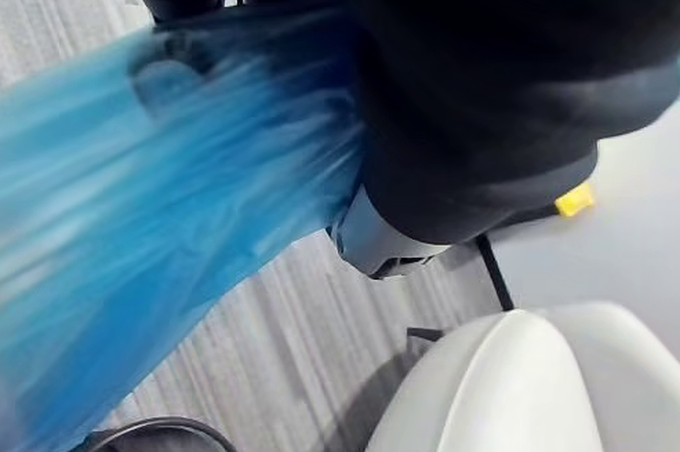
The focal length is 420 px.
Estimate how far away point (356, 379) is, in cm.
92.8
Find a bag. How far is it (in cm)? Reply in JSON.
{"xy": [120, 252], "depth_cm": 8.0}
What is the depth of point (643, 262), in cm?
138.7
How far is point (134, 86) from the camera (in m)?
0.090
